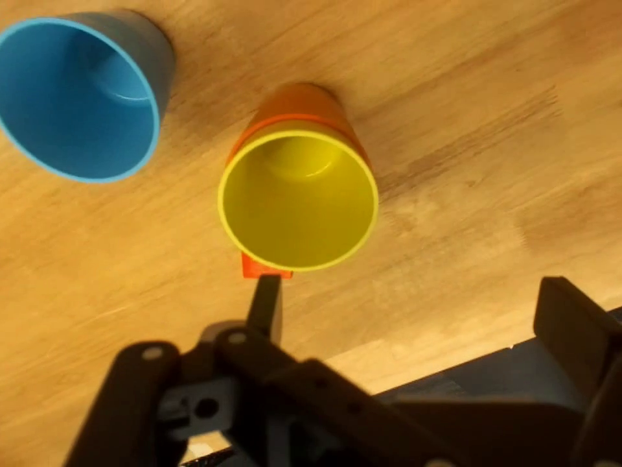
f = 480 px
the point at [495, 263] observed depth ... 38.3 centimeters.
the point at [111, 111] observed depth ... 29.4 centimeters.
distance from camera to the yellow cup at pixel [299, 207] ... 28.8 centimeters.
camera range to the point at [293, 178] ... 31.4 centimeters.
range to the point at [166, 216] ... 36.0 centimeters.
